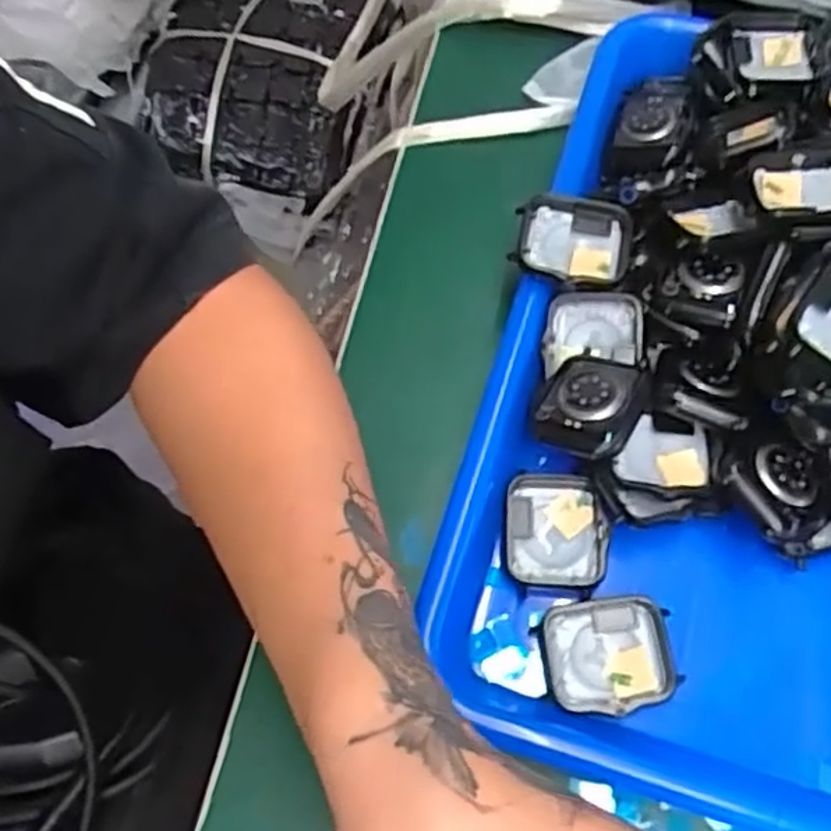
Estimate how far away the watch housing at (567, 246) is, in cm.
33.6
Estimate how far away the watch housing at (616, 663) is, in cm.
29.7
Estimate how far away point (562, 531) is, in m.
0.310
